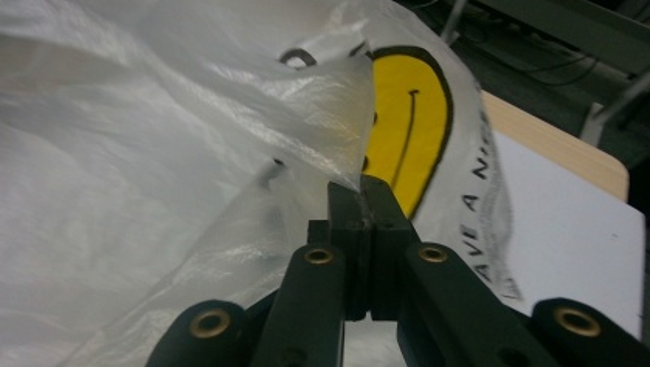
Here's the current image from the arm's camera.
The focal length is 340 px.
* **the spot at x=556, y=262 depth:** 29.8 cm
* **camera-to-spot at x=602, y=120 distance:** 124.1 cm
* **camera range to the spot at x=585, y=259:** 30.2 cm
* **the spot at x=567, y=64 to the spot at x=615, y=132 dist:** 40.7 cm
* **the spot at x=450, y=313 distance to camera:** 5.6 cm
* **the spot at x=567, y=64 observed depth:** 147.5 cm
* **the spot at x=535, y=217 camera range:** 32.2 cm
